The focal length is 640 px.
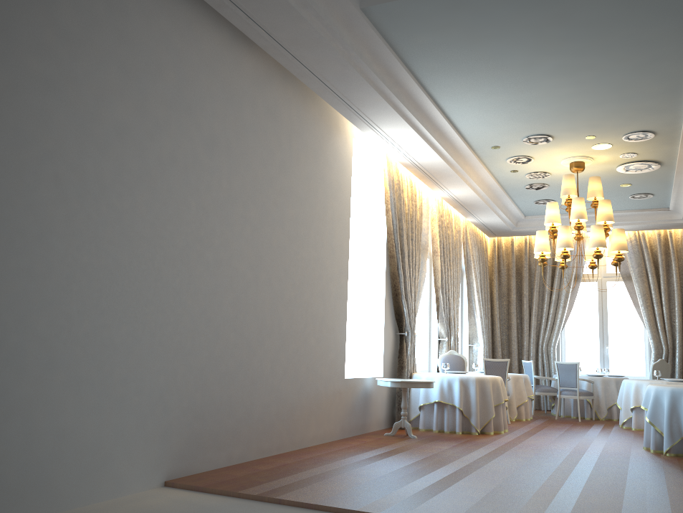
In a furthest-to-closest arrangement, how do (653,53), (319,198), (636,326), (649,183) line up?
(636,326), (649,183), (319,198), (653,53)

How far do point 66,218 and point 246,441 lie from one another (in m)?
2.96

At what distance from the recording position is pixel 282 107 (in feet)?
23.3

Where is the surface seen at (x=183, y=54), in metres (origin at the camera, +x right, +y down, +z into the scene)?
(-1.39, -1.77, 5.56)

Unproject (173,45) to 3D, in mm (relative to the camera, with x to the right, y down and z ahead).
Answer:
(-1442, -1812, 5446)

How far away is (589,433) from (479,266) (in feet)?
16.8

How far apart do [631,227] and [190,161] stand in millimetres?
11302

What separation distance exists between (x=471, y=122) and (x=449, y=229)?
4.03 m

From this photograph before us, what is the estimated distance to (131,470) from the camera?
4.84 m

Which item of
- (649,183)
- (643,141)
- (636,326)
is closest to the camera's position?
(643,141)

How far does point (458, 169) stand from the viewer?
1035 cm

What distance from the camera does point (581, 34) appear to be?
251 inches

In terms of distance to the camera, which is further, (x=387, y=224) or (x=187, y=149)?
(x=387, y=224)

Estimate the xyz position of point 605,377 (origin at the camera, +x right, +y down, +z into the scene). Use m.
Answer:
(5.25, 2.41, 12.69)

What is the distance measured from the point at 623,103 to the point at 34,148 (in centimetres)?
688

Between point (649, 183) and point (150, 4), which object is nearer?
point (150, 4)

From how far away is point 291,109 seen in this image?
728cm

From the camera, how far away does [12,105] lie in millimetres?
4011

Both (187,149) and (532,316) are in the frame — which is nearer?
(187,149)

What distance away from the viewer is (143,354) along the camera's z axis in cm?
500

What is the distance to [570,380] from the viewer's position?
12233 mm

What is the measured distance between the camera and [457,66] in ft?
23.4

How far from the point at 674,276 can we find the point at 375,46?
1024 centimetres
